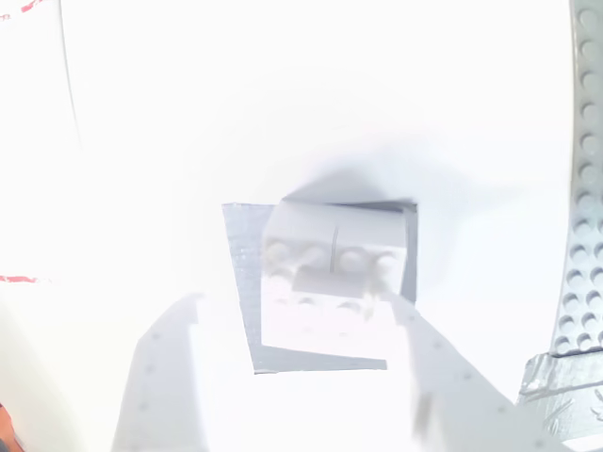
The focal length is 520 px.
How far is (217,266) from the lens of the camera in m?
0.14

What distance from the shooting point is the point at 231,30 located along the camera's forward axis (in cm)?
11.7

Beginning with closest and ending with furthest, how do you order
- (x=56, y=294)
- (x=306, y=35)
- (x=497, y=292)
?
(x=306, y=35) → (x=497, y=292) → (x=56, y=294)

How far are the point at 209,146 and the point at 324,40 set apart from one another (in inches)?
1.58

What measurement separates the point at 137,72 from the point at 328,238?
6.7 cm

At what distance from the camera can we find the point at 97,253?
0.483ft

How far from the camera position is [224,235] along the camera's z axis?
0.14m

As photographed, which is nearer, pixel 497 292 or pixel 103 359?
pixel 497 292

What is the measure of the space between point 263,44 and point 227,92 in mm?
15

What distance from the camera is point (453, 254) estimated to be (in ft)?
0.44

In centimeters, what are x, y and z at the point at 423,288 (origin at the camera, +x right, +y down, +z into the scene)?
(2.5, 2.2, 13.9)

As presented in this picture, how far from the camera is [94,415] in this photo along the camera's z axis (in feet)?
0.59

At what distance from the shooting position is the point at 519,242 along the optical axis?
0.13 meters

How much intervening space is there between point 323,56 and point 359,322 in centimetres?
6.2

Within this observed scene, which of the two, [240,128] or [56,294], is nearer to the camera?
[240,128]

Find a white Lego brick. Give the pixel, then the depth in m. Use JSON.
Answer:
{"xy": [330, 283], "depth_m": 0.110}

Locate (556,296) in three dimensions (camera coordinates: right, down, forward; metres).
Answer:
(0.066, 0.026, 0.135)

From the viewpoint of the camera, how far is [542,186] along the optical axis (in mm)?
123
